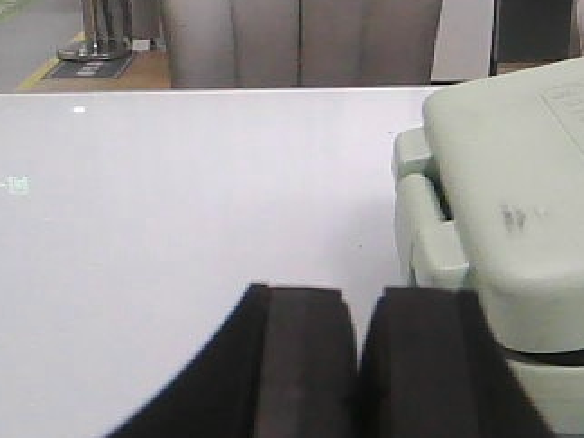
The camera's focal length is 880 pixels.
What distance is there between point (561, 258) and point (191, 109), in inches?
22.7 in
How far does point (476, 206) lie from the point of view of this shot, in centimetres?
40.9 cm
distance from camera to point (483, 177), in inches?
17.0 in
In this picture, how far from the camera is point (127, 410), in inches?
17.6 in
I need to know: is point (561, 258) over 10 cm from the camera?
Yep
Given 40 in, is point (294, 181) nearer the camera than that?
Yep
